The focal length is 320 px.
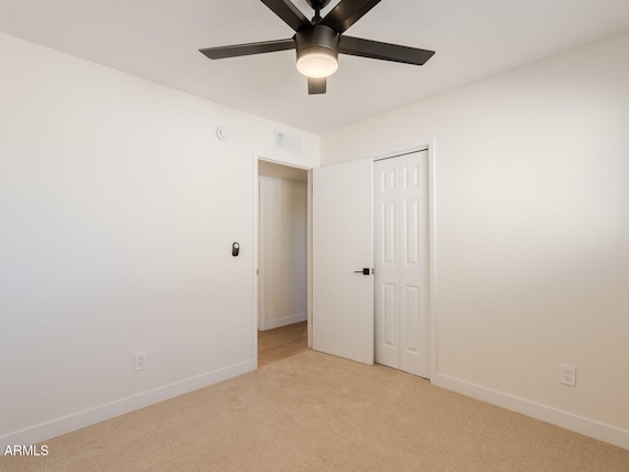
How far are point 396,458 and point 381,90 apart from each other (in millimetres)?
2566

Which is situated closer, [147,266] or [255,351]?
[147,266]

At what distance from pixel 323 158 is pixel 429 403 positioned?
264 centimetres

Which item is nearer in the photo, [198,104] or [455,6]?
[455,6]

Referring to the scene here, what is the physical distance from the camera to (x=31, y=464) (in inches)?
69.9

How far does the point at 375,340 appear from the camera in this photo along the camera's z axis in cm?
320

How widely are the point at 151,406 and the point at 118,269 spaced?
1052mm

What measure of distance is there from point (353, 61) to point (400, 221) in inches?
57.5

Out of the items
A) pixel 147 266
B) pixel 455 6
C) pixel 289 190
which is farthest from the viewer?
pixel 289 190

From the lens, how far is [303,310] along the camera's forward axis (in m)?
5.07

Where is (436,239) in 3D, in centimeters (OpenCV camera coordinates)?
(105, 3, 271)

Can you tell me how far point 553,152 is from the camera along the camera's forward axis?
2.12 m

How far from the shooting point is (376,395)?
249cm

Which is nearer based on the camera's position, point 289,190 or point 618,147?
point 618,147

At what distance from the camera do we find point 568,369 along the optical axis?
203 centimetres

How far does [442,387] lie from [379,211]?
5.44ft

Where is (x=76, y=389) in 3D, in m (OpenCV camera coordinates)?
(-1.56, 1.01, 2.13)

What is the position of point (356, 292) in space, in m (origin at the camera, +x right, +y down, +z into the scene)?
(0.43, 0.58, 3.25)

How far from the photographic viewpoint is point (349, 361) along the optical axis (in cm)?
324

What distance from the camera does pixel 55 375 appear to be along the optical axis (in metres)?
2.05

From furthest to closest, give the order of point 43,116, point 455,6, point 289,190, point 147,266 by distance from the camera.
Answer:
point 289,190 → point 147,266 → point 43,116 → point 455,6

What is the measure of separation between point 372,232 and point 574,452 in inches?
81.8

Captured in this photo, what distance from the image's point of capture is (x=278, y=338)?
4114mm
